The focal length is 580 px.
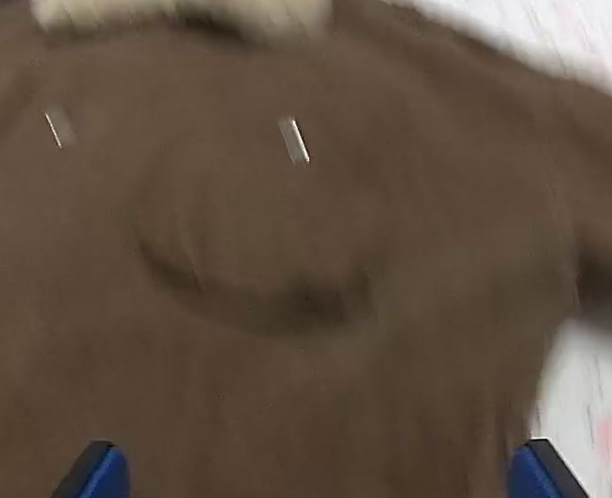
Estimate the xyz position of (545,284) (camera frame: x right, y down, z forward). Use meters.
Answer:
(0.115, 0.016, 0.263)

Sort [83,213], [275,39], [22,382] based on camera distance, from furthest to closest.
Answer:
[275,39], [83,213], [22,382]

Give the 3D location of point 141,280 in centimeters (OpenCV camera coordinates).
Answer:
(-8.2, 1.5, 28.2)

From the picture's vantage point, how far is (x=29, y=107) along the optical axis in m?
0.388

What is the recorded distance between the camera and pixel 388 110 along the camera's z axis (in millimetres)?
356

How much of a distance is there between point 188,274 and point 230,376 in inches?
2.75

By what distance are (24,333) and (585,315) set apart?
288 mm

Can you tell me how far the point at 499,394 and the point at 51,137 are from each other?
12.53 inches

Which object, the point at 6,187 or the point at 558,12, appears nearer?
the point at 6,187

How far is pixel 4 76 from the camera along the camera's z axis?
16.39 inches

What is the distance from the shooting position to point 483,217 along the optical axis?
0.934 feet

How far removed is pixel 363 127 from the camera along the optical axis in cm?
35.0

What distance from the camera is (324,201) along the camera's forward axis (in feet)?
1.039

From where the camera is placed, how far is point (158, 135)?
357 mm

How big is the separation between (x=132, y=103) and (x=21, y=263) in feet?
0.455

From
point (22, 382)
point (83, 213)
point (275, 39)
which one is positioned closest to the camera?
point (22, 382)

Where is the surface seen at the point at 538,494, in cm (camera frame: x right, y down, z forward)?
(4.3, 4.4, 9.4)

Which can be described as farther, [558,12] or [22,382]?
[558,12]

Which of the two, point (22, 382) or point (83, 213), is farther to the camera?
point (83, 213)

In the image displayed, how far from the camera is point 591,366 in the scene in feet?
0.869

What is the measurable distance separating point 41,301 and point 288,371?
13.7 cm

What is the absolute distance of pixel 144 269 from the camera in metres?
0.289

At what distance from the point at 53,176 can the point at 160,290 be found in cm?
12.7
